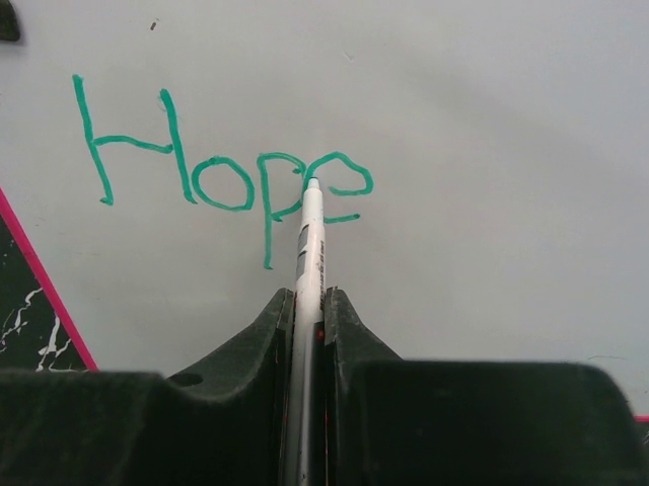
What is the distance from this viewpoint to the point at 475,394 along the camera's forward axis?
3.2 cm

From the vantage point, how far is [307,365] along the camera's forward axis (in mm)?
115

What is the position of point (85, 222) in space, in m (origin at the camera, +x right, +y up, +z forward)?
(-0.113, 0.010, 0.209)

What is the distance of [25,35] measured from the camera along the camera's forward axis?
15.8 centimetres

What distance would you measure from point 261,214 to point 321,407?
11.9 cm

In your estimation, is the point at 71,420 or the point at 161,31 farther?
the point at 161,31

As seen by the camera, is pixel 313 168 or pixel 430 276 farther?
pixel 430 276

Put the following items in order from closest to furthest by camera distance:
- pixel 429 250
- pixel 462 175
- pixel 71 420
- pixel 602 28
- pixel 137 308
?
pixel 71 420 → pixel 602 28 → pixel 462 175 → pixel 429 250 → pixel 137 308

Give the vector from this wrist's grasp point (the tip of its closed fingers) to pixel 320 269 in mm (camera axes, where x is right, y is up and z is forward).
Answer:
(4, 10, 1)

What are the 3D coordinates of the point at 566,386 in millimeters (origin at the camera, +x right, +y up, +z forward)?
(18, -11, 32)

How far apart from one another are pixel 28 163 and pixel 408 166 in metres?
0.163

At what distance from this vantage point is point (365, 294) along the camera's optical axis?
23.6 centimetres

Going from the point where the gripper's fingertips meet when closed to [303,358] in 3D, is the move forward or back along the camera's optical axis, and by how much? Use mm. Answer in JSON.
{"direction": "back", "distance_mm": 32}

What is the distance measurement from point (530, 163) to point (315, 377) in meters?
0.138

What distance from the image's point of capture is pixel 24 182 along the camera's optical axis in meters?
0.195

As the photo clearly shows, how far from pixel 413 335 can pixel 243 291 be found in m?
0.101

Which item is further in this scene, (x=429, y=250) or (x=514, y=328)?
(x=514, y=328)

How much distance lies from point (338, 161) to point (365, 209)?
1.09 inches

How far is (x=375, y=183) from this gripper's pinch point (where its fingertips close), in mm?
71

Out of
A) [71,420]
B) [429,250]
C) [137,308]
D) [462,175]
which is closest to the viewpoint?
[71,420]

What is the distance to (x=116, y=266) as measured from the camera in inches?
8.92

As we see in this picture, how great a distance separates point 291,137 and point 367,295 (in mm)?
98

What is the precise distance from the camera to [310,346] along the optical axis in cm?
12.0

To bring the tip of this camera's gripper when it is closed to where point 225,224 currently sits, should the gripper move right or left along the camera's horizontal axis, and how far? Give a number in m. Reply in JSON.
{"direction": "left", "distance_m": 0.042}

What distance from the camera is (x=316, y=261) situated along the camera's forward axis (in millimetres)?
151

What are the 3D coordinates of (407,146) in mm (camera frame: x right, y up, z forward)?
(35, 41, 185)

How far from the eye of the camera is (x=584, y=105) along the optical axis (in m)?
0.173
